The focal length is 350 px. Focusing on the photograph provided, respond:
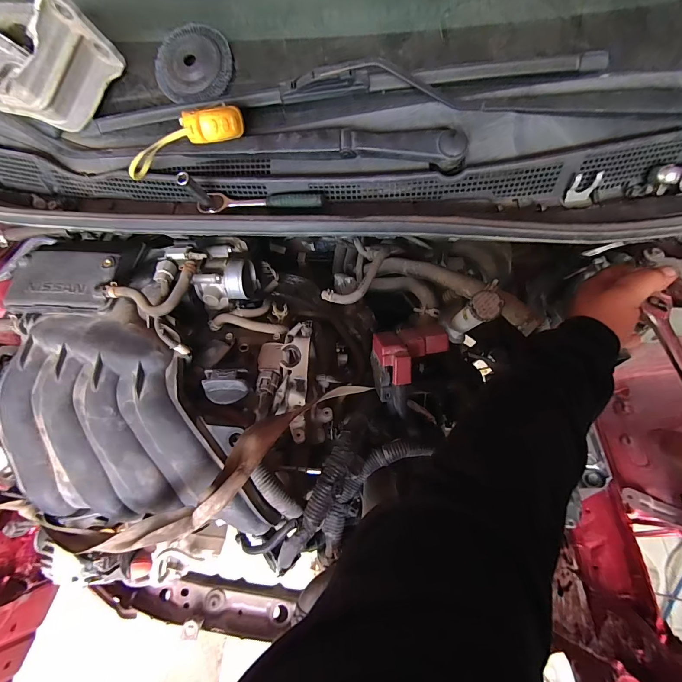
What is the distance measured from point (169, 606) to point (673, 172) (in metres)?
1.14

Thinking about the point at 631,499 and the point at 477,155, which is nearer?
the point at 477,155

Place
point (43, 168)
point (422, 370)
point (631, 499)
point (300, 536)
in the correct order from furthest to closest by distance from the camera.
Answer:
point (422, 370) → point (631, 499) → point (43, 168) → point (300, 536)

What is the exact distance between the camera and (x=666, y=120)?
39.4 cm

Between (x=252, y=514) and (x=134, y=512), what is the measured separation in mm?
152

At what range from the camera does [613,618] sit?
1.487ft

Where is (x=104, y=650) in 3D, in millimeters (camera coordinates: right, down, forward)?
(-783, 1025, 1147)

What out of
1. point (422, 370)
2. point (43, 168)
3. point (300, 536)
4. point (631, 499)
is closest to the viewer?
point (300, 536)

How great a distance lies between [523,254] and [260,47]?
1.883ft

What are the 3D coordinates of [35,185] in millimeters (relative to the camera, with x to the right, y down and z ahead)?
(-430, -219, 488)

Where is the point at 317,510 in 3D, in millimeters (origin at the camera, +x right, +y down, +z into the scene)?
(-27, 201, 411)

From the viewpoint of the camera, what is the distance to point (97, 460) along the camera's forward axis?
0.41 metres

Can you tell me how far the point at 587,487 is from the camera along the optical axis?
559 millimetres

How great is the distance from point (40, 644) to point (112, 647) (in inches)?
8.56

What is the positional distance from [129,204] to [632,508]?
0.83 m

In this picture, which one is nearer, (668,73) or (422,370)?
(668,73)

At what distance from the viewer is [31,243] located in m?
0.55

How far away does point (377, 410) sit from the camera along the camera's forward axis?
0.51 m

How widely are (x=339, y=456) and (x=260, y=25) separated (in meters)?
0.58

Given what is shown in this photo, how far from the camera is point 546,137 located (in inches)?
16.16

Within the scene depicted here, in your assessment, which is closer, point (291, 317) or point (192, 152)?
point (192, 152)

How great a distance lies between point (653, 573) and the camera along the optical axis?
1225 mm

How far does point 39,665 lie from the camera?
1.04 metres
